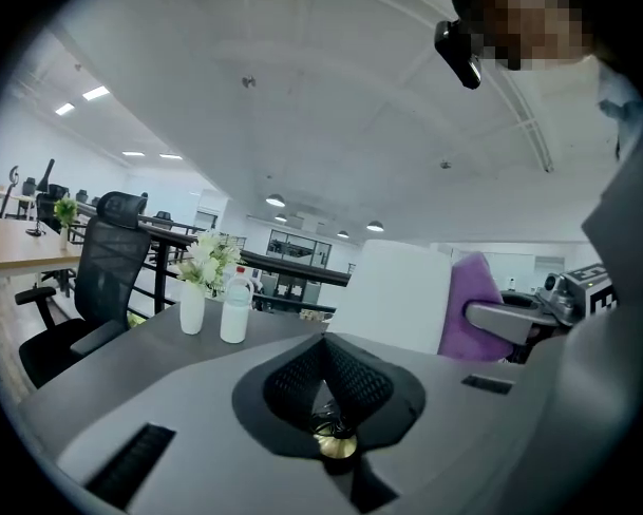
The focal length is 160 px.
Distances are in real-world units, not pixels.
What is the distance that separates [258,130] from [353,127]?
1.968 m

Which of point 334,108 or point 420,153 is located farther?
point 420,153

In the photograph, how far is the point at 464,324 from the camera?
135mm

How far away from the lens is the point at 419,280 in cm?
14.6

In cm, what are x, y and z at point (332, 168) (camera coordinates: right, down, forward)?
(25.7, -221.4, 362.5)

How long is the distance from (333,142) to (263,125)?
1481mm

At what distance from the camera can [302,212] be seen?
603.1cm

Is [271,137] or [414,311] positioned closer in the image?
[414,311]

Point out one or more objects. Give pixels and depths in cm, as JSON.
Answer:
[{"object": "shade", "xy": [393, 294], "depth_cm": 14.9}]

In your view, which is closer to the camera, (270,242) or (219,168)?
(219,168)

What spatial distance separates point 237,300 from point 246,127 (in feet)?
12.576

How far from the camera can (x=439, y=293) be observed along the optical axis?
0.146 metres

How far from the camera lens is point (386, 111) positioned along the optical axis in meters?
1.877

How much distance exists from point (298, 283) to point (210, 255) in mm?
8095

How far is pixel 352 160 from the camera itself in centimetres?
324.1

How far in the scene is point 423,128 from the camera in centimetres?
190.8

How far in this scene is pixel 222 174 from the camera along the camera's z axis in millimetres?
3158

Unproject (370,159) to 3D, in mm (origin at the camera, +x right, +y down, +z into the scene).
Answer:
(1060, -2140, 3070)
